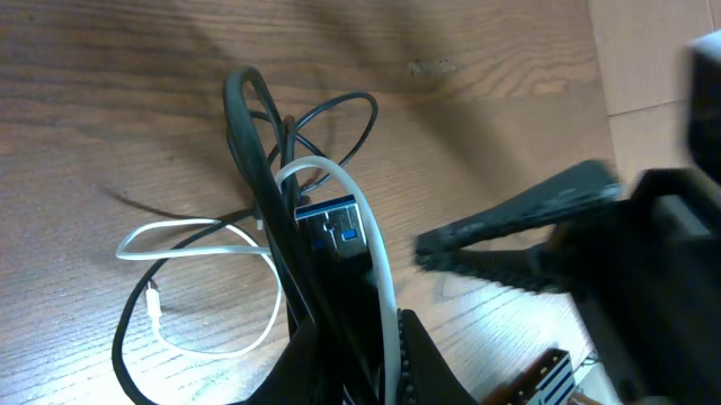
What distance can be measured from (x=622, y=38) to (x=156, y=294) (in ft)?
2.80

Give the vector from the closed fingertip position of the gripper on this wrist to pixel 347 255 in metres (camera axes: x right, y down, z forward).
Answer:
(-0.003, -0.020, 0.001)

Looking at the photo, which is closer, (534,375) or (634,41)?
(534,375)

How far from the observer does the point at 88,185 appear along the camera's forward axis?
9.25 inches

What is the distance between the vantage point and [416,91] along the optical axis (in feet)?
1.36

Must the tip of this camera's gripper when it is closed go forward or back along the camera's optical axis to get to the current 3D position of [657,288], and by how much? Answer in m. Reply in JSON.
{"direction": "forward", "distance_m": 0.023}

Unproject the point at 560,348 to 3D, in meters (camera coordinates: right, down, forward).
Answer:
(0.308, 0.228, 0.567)

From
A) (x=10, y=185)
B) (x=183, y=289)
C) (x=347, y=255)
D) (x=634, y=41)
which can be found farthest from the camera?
(x=634, y=41)

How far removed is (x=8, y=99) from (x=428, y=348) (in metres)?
0.28

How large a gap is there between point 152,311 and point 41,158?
119mm

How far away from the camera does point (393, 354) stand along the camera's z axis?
0.08 m

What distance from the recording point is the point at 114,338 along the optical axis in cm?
23.8

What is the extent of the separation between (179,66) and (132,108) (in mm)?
47

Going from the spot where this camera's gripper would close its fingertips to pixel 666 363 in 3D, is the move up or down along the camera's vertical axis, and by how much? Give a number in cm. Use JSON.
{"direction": "down", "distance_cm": 1.8}

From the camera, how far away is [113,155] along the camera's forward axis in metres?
0.24

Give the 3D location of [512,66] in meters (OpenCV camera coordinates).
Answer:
(0.219, -0.200, 0.536)

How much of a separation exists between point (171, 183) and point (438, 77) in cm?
32.0

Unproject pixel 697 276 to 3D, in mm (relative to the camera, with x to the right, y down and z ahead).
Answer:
(97, 21, 105)

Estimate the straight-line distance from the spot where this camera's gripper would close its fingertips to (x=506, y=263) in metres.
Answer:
0.09

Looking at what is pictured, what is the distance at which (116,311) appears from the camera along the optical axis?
24.0 cm

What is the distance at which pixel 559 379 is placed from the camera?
20.44 inches

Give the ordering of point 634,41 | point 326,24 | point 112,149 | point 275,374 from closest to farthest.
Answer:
point 275,374, point 112,149, point 326,24, point 634,41

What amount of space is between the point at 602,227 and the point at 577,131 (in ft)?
1.95

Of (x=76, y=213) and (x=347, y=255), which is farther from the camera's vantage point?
(x=76, y=213)

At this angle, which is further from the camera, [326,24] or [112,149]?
[326,24]

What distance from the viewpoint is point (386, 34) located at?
39.5 cm

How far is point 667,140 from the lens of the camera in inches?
26.38
